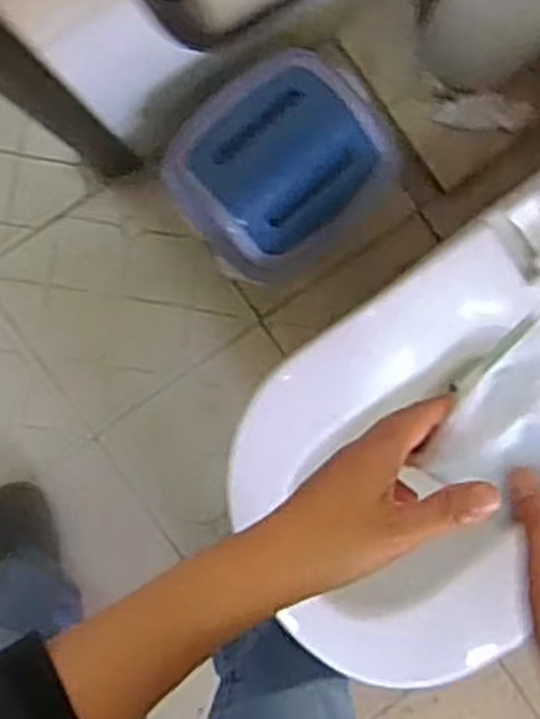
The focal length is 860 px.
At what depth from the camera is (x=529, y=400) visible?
460mm

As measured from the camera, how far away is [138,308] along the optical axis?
4.510ft

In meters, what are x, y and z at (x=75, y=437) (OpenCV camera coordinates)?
(-0.298, 0.116, 1.397)

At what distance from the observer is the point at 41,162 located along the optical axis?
4.485ft

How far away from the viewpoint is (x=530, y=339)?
45.4 centimetres

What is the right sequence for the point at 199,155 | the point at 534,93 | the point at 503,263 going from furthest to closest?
the point at 534,93, the point at 199,155, the point at 503,263

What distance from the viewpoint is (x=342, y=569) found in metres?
0.423

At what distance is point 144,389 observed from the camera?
1.385 m

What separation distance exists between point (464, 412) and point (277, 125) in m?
0.612

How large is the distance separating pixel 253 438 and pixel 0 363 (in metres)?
0.614

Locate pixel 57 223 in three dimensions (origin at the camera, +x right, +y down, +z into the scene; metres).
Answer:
(-0.330, -0.218, 1.377)

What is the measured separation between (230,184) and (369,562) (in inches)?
25.97

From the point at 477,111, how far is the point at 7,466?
0.913m

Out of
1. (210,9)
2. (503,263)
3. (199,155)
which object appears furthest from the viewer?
(199,155)

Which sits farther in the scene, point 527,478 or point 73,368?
point 73,368

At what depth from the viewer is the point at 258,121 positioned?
99.4 centimetres

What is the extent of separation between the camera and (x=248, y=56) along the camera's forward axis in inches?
44.11

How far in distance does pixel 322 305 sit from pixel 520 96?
0.447m

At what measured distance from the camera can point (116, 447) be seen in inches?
54.79

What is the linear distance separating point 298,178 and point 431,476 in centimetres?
60.0

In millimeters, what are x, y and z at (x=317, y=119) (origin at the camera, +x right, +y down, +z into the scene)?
(56, -284, 991)
